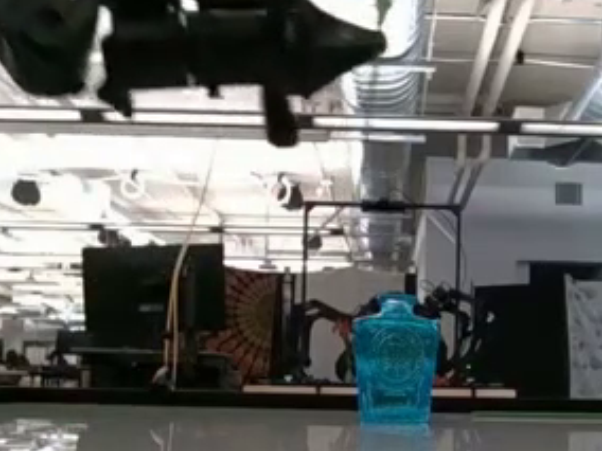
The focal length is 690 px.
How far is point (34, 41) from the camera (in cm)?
45.4
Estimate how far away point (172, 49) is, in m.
0.502
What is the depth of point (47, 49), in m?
0.468
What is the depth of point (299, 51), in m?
0.559
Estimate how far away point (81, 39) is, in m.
0.480
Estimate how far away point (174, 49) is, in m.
0.502
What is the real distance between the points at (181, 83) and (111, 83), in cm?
5.0
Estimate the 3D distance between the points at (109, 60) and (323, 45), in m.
0.155
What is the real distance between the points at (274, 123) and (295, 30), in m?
0.088
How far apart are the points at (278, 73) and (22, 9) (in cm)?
18.0
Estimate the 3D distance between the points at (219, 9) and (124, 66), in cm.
8.4
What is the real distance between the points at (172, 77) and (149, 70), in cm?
1.7
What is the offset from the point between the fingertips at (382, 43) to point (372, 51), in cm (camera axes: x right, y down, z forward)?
-0.8, 1.0, -0.7
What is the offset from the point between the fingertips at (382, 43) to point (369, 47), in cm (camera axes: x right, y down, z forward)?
-1.0, 0.8, -1.3
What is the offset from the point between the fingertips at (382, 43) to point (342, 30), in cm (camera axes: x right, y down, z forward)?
-3.1, -0.2, -2.0
